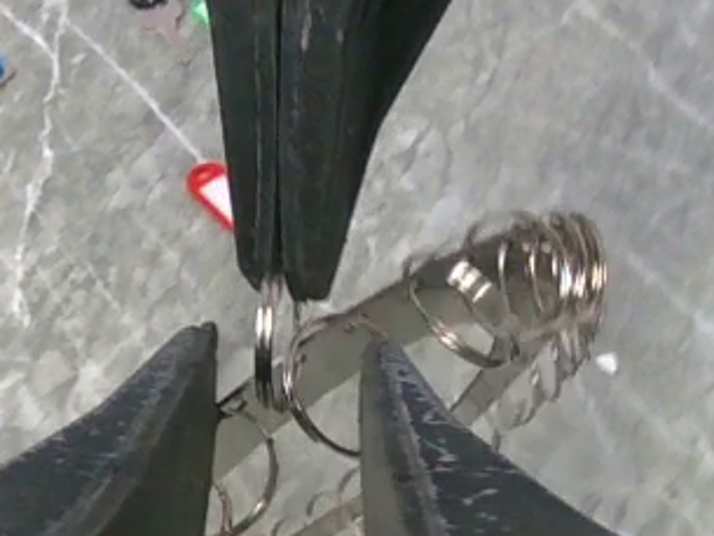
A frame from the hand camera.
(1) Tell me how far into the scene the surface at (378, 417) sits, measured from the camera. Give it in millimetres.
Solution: 111 millimetres
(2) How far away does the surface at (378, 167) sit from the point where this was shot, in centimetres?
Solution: 49.6 centimetres
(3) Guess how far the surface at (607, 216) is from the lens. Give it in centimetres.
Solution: 48.1 centimetres
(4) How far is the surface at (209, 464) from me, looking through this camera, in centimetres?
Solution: 13.7 centimetres
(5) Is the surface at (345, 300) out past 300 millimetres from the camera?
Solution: Yes
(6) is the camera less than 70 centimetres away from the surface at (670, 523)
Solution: Yes
